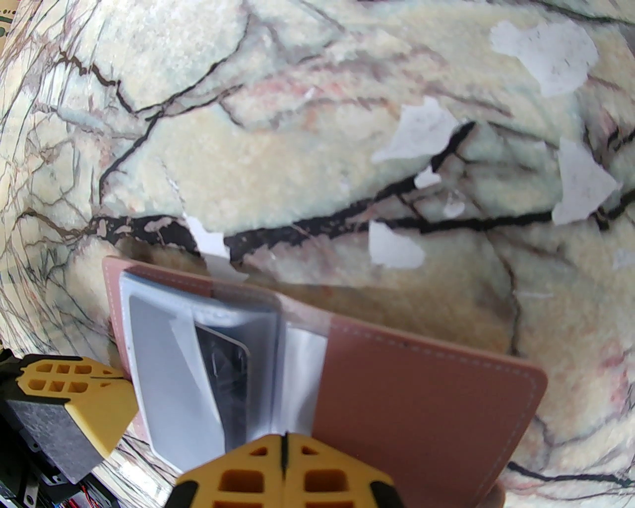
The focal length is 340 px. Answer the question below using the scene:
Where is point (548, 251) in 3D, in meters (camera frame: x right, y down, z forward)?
(0.064, -0.001, 0.061)

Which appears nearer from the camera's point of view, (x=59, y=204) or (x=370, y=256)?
(x=370, y=256)

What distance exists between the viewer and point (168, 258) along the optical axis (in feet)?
0.390

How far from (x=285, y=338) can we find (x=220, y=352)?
0.020m

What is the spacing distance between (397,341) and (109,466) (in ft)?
0.917

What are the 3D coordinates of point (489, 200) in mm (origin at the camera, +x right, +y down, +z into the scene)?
(48, -13, 67)

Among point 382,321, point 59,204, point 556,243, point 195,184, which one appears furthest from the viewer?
point 59,204

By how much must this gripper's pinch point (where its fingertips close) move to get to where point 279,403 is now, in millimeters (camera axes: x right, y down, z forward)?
(-5, -3, 7)

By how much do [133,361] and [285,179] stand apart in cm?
9.3

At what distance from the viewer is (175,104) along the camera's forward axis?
0.107 meters

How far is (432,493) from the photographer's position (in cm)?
6.7

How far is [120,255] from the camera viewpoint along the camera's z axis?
13.5cm

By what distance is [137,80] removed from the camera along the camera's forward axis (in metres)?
0.115

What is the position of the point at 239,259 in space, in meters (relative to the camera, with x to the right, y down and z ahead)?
(-0.015, 0.001, 0.104)

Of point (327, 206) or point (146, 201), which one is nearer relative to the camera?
point (327, 206)

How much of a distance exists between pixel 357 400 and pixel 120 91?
0.151m

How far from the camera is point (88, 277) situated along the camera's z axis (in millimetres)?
153

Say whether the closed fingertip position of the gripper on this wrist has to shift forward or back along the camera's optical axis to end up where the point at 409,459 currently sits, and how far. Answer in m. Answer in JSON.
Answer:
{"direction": "back", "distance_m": 0.020}

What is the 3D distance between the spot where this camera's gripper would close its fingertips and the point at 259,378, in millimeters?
17

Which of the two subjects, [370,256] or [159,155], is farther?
[159,155]

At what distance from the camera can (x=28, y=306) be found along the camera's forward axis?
22.8cm

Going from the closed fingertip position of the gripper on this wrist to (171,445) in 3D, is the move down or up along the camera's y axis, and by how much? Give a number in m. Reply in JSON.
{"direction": "down", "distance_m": 0.032}

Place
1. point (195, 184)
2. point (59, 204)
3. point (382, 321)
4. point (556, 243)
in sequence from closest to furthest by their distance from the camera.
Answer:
point (556, 243) < point (382, 321) < point (195, 184) < point (59, 204)

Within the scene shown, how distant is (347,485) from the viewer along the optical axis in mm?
61

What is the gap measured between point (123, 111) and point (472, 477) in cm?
18.1

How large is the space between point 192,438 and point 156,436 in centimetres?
3.0

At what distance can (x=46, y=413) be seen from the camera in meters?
0.102
